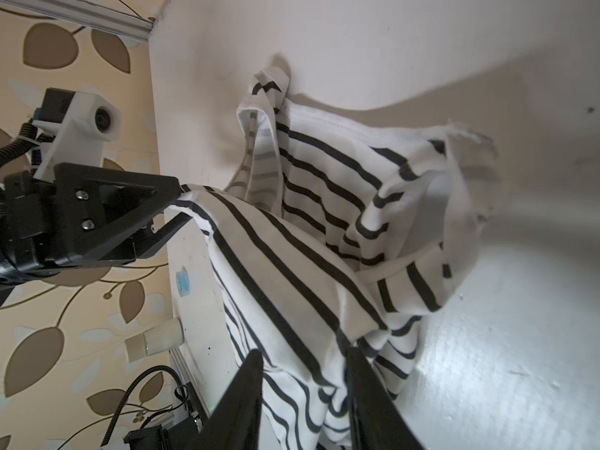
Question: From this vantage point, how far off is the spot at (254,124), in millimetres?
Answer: 203

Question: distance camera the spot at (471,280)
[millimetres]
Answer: 117

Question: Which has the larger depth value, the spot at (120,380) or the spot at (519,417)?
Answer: spot at (120,380)

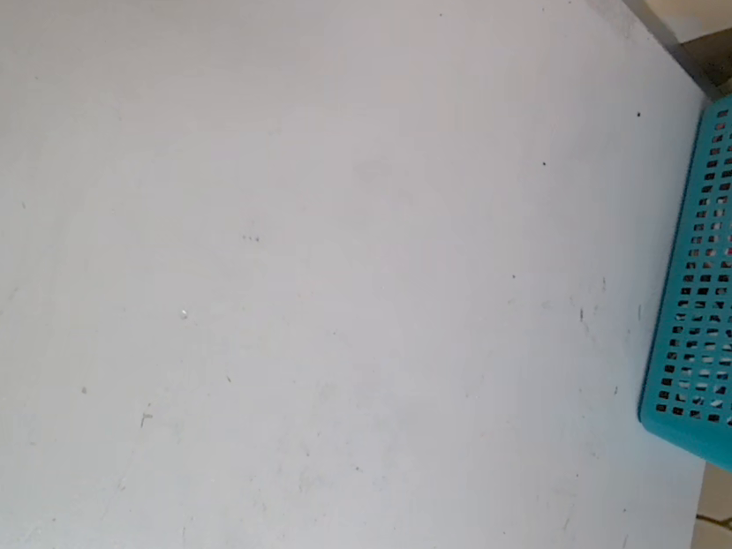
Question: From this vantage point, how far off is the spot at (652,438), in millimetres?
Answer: 586

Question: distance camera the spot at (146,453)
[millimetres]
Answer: 228

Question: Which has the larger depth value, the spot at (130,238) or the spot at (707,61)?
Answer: spot at (707,61)

